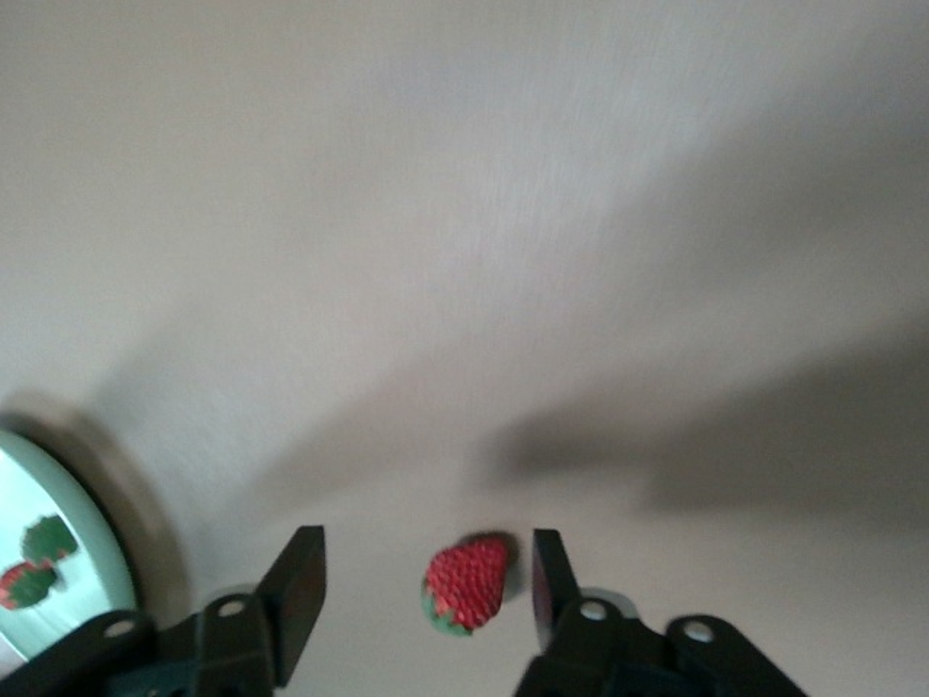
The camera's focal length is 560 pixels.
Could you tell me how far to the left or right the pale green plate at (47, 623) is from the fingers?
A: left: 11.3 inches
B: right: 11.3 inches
A
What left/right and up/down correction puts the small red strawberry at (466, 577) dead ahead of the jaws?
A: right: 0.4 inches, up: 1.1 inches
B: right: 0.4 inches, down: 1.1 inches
B
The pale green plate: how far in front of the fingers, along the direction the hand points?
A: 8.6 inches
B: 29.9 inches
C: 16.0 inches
A
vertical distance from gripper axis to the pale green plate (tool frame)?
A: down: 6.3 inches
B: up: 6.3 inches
A
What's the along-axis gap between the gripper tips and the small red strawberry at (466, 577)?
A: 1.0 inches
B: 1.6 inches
B
